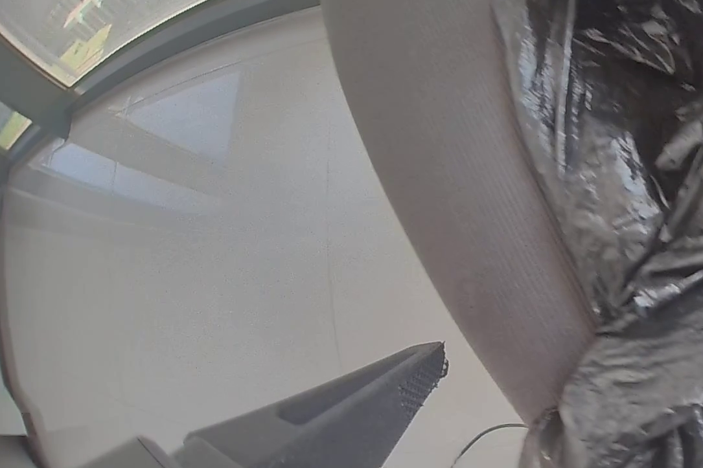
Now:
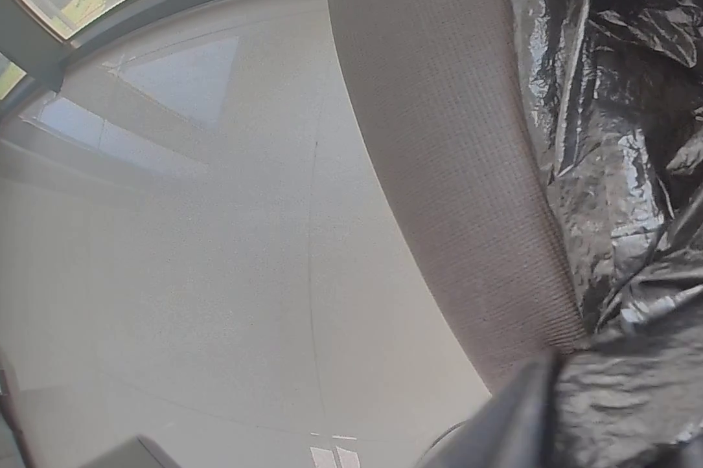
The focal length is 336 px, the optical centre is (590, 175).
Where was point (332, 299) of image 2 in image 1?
[354, 318]
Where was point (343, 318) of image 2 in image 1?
[366, 335]
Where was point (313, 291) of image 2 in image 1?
[335, 312]
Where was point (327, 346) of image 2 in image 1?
[353, 364]
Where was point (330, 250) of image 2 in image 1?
[349, 271]
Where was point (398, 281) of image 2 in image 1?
[416, 295]
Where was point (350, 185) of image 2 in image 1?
[364, 207]
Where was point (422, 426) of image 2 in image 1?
[450, 435]
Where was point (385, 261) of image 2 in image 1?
[403, 278]
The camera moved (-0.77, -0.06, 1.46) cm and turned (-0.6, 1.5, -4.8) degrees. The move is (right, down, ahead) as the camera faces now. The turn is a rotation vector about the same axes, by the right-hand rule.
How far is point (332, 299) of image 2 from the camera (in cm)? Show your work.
Match in image 1: (354, 318)
Lens distortion: too large to triangulate
Estimated depth ≈ 42.9 cm
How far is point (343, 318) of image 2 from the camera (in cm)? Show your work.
Match in image 1: (366, 335)
Lens distortion: too large to triangulate
Estimated depth ≈ 42.6 cm
